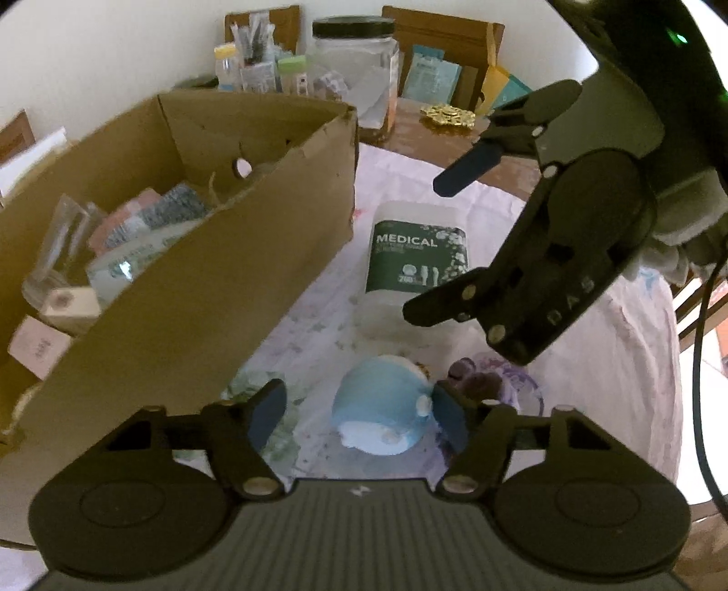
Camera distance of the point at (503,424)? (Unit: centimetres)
8.2 cm
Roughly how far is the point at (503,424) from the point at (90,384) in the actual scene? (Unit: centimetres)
13.2 cm
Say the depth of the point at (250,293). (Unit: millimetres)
162 mm
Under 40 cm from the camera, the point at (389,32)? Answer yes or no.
Yes
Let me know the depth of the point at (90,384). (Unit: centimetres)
8.7 cm
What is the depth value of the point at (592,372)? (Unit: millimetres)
186 mm
